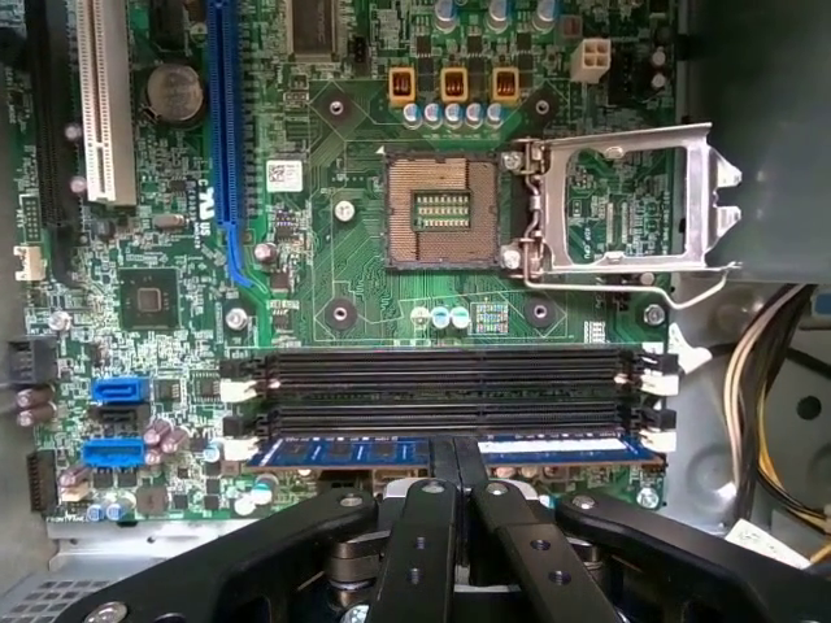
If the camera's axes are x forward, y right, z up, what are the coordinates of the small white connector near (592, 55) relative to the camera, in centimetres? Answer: (17.2, 6.0, 8.9)
